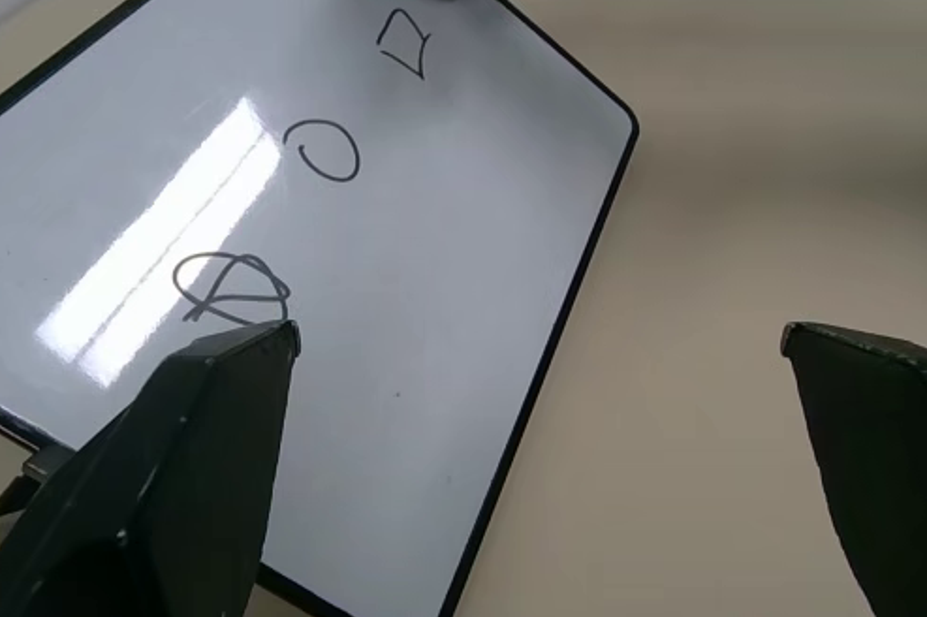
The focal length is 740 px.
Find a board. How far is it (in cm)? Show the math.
Location: (335, 147)
Endpoints: (33, 73), (545, 371)
Size in the image = √((545 - 33)² + (371 - 73)²) = 592 px
Real size ≈ 19.3 cm
Depth = focal length · real size / size in the image = 740 · 19.3 / 592 = 24.1 cm
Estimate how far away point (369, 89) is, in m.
0.284
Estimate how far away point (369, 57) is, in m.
0.289
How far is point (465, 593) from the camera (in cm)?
25.9
